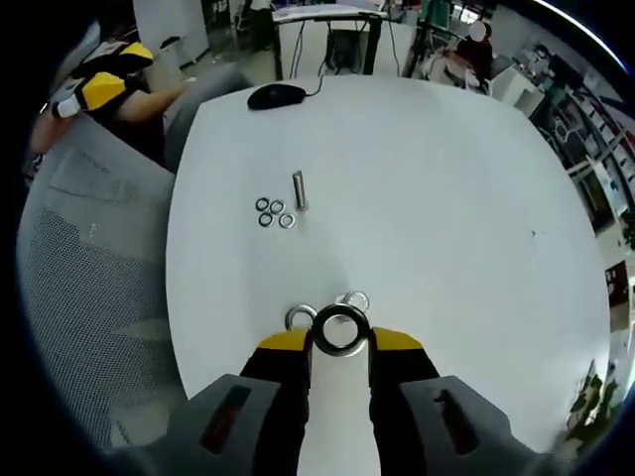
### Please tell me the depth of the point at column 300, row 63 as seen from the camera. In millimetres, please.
roughly 1433 millimetres

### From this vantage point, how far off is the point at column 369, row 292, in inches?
roughly 8.1 inches

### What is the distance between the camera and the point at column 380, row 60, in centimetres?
roughly 144.3 centimetres

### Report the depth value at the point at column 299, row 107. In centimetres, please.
roughly 32.3 centimetres

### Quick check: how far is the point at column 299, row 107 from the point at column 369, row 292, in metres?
roughly 0.328 metres

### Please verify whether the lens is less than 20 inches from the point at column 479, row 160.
yes

